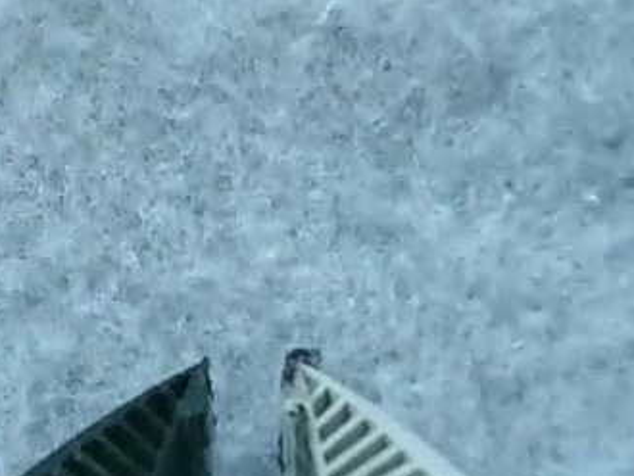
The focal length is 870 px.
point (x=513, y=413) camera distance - 12 cm
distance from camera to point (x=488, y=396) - 12 cm
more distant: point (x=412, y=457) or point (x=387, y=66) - point (x=387, y=66)
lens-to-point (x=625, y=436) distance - 12 cm
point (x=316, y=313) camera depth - 13 cm
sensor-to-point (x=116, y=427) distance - 11 cm
